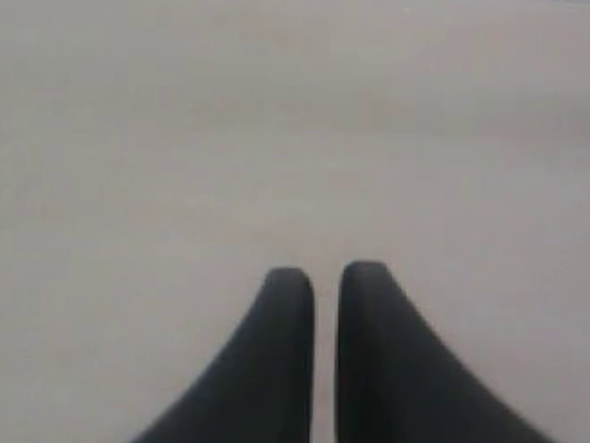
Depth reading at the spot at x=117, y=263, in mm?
417 mm
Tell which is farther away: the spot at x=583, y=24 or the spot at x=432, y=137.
The spot at x=583, y=24
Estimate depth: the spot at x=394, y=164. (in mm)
484 mm
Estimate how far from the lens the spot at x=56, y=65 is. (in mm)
558 mm
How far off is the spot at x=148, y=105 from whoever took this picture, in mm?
525 mm
